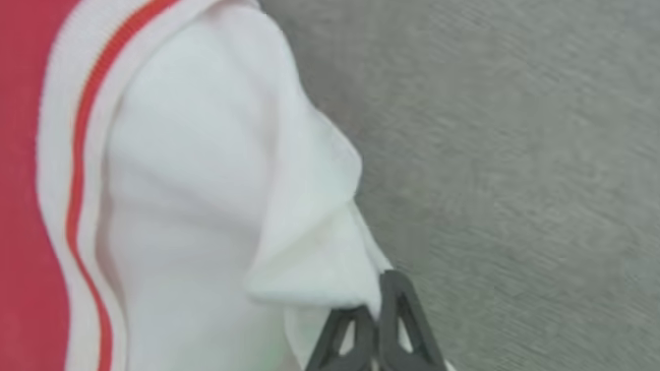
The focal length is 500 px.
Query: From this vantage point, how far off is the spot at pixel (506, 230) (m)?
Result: 0.174 m
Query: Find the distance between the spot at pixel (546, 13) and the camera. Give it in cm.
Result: 19.2 cm
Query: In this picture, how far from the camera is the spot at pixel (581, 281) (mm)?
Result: 173 mm
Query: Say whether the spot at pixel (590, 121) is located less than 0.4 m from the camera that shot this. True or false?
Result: true
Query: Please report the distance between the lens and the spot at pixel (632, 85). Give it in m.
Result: 0.189 m
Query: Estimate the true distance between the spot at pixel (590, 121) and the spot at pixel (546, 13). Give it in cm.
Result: 4.5 cm
